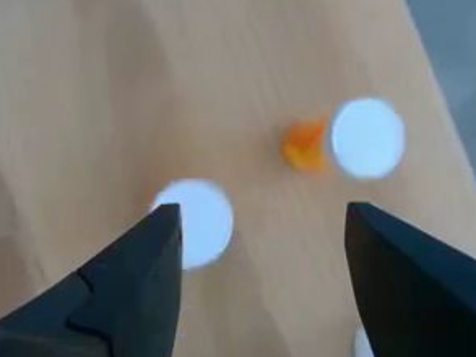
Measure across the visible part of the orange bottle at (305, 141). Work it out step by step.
Actual size ≈ 2.2 cm
Endpoints: (305, 120), (305, 171)
Apparent size = 171 - 120 = 51 px
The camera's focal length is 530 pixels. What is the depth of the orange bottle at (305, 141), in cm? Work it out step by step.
Distance from the camera = focal length × actual size / apparent size = 530 × 2.2 / 51 = 22.9 cm
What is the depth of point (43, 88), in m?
0.213
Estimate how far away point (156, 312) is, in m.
0.078
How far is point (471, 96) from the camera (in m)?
1.392
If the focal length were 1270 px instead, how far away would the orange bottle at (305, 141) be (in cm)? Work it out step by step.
Distance from the camera = focal length × actual size / apparent size = 1270 × 2.2 / 51 = 54.8 cm
